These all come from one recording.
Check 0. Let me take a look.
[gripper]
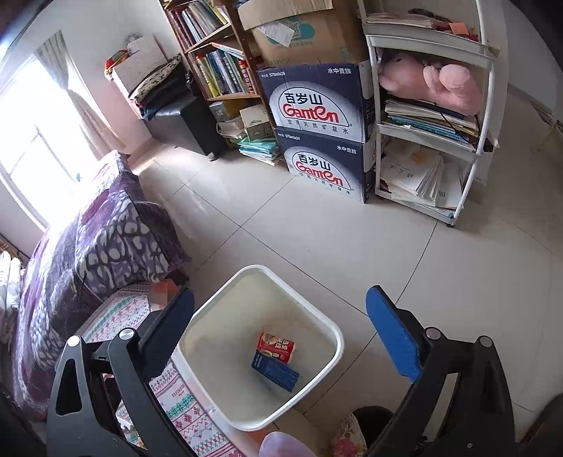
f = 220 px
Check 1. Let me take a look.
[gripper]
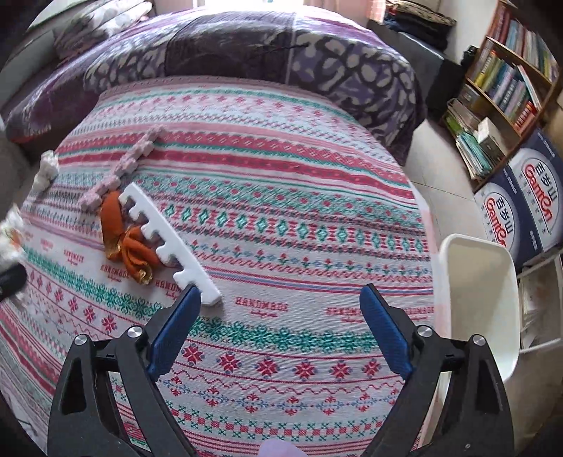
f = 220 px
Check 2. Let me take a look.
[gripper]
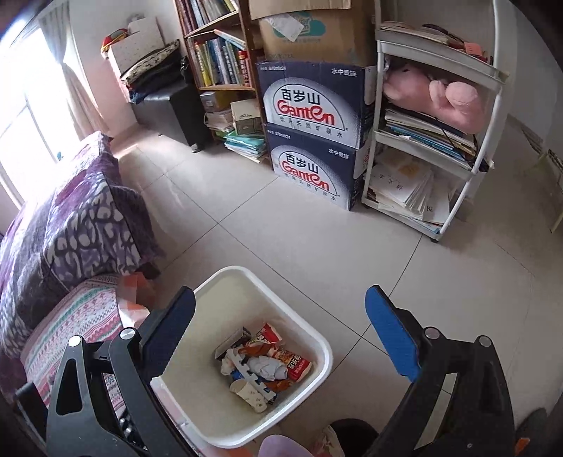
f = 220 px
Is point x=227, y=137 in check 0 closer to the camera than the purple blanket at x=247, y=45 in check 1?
Nope.
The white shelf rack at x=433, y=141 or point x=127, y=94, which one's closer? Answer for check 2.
The white shelf rack at x=433, y=141.
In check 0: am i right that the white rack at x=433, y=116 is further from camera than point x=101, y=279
Nope.
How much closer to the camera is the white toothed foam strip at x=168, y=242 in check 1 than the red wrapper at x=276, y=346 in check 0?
28.9 centimetres.
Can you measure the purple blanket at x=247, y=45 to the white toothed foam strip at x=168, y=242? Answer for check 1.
37.6 centimetres.
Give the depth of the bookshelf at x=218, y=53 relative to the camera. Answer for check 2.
65.5 centimetres.
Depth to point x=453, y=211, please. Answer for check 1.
57.6 centimetres.
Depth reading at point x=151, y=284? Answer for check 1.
15.1 centimetres.
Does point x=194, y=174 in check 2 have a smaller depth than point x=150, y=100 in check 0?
Yep.
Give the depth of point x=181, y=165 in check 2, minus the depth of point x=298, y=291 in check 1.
90.0 centimetres.
